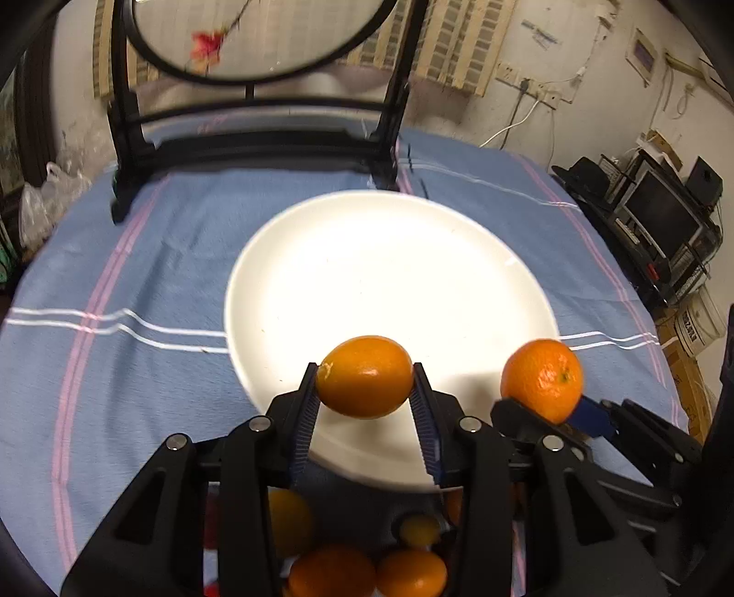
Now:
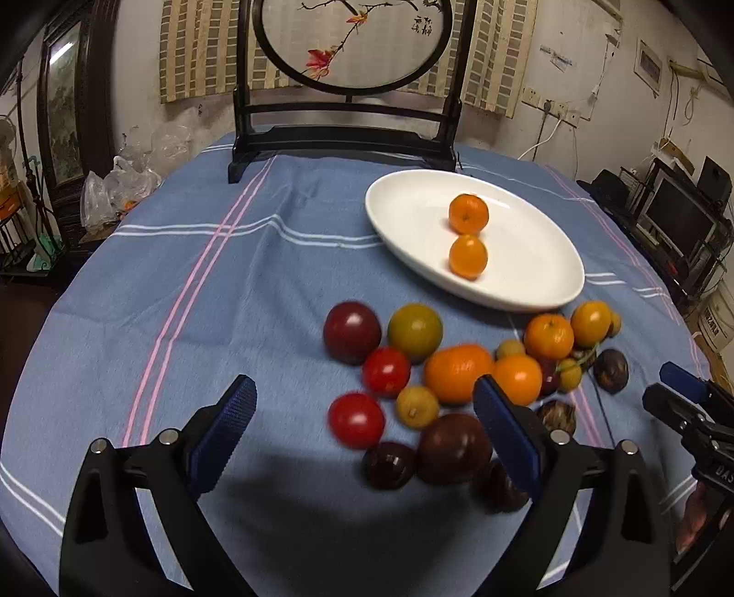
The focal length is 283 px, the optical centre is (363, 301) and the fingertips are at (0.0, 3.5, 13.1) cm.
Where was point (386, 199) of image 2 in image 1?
[276, 256]
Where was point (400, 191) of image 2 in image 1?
[301, 236]
